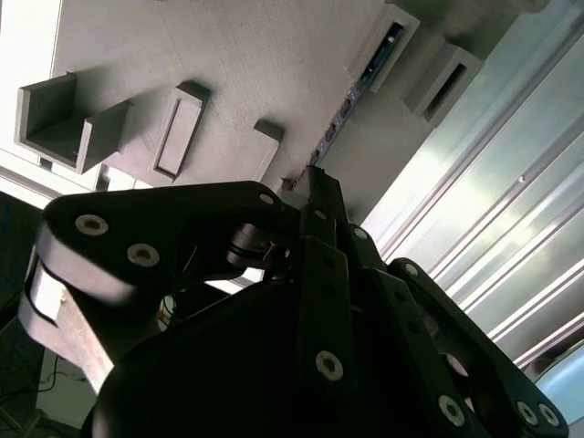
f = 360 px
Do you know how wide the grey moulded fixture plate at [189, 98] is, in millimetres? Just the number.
18
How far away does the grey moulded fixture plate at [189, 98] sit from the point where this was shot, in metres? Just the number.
0.195
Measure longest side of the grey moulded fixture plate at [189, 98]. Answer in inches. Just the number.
2.3
